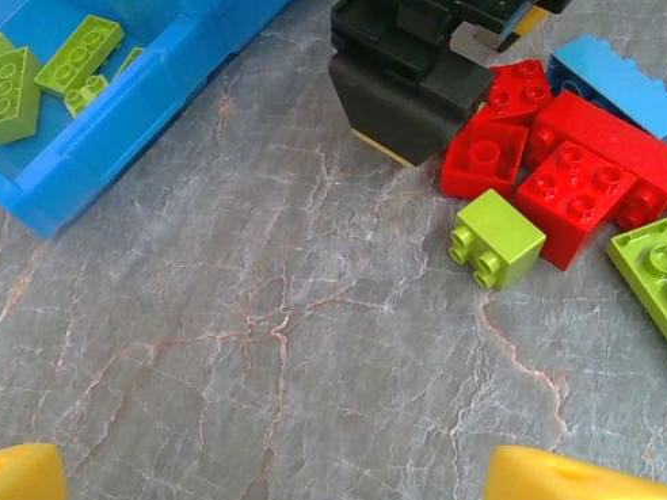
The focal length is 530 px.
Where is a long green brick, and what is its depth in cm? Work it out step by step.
Pixel: (87, 48)
Edge pixels: (50, 91), (110, 21)
Apparent span = sqrt((110 - 50)**2 + (91 - 21)**2) = 92 px
Actual span ~ 6.5 cm
Distance from the camera = focal length * actual span / apparent span = 530 * 6.5 / 92 = 37.4 cm
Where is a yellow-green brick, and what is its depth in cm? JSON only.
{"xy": [8, 111], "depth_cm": 34.5}
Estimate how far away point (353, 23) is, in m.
0.198
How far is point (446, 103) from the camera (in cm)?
19.6
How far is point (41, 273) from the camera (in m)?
0.314
